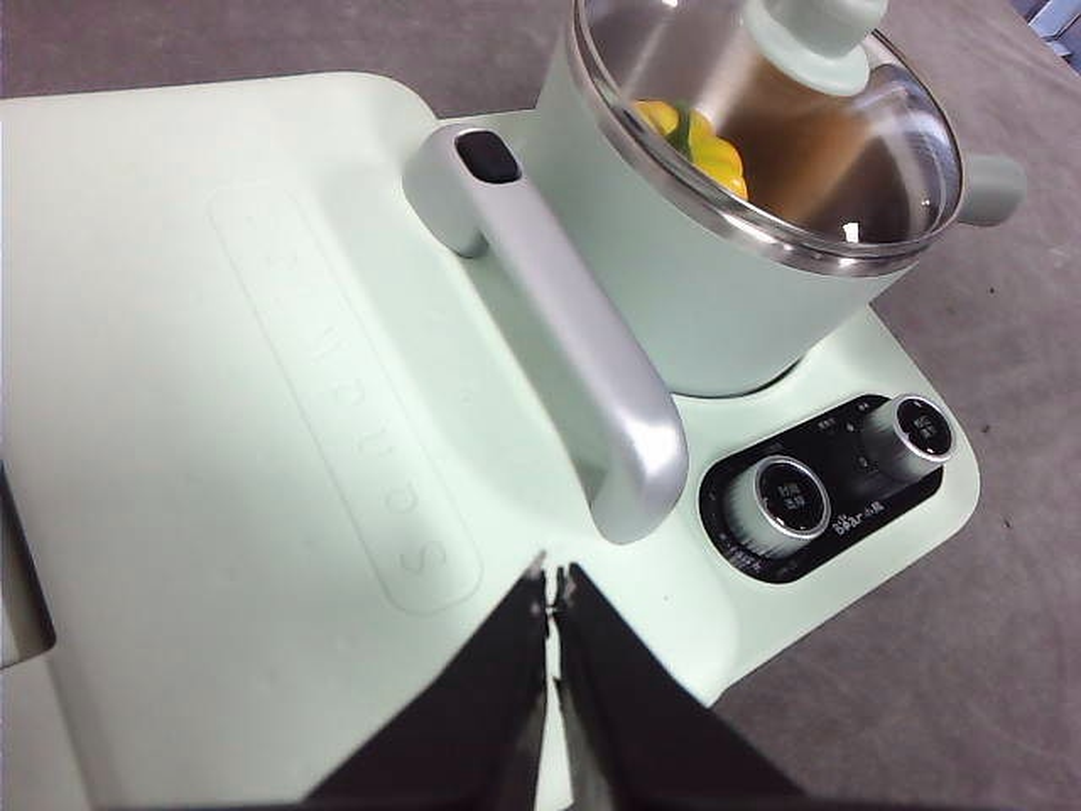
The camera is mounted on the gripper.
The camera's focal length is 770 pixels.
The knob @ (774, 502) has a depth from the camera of 27.9 cm.
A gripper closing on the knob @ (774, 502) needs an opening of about 3.9 cm.
